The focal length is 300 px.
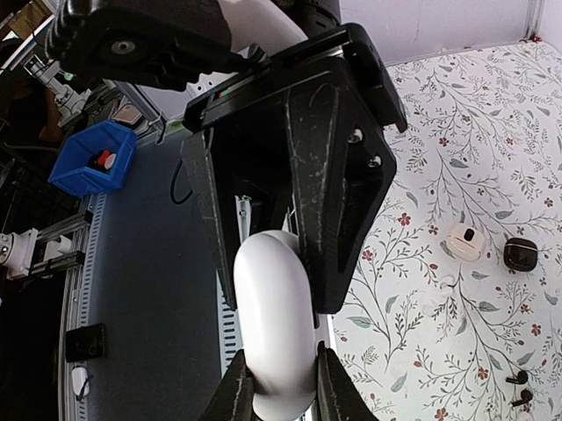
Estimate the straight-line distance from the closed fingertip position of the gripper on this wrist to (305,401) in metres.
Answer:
0.03

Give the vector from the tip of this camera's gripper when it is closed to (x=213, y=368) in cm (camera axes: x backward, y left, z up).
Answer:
(-30.3, 10.3, -18.7)

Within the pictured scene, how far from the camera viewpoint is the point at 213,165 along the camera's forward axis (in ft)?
0.40

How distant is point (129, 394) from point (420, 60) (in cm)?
88.1

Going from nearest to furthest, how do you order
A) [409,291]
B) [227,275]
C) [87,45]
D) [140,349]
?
[87,45], [227,275], [409,291], [140,349]

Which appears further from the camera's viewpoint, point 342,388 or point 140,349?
point 140,349

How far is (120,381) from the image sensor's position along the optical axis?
0.43m

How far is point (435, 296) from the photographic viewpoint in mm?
349

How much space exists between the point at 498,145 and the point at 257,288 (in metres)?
0.52

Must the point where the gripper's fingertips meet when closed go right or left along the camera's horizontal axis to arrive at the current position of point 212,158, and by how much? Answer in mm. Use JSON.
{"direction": "left", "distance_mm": 31}

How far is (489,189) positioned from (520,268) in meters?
0.13

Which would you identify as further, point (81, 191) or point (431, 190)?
point (81, 191)

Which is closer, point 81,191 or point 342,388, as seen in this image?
point 342,388

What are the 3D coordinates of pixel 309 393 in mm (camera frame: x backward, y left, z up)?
(-66, -7, -47)

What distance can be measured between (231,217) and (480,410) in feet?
1.28

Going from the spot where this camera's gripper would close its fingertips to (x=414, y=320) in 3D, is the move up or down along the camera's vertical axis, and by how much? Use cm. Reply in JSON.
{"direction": "down", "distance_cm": 9.3}

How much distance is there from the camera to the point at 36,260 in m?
0.66

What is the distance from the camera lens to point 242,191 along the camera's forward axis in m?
0.14

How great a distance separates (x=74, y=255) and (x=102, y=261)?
9.1cm

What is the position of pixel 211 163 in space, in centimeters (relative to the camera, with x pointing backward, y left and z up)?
(-12.1, 2.9, 1.9)

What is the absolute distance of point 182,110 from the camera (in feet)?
2.30

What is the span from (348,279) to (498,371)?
1.150 feet

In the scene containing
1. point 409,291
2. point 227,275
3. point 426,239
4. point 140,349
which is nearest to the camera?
point 227,275

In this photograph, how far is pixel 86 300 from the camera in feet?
1.77

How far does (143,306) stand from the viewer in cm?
48.7

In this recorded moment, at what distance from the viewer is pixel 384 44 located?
597mm

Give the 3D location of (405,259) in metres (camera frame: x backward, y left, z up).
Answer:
(-0.387, -0.170, -0.070)
